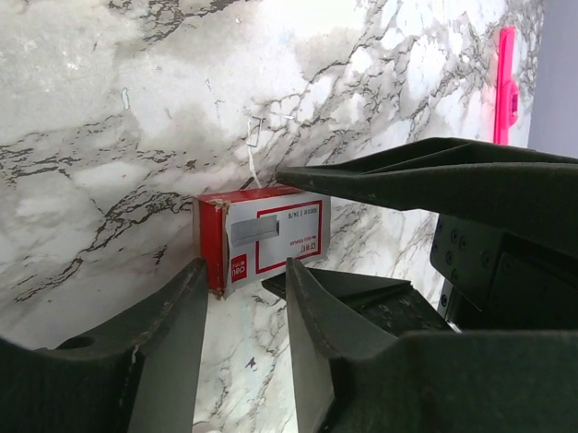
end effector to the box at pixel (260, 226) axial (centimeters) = 2.1
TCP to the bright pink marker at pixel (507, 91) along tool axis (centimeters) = 29.1
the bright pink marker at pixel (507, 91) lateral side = right
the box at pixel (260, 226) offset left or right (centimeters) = 0.5 right
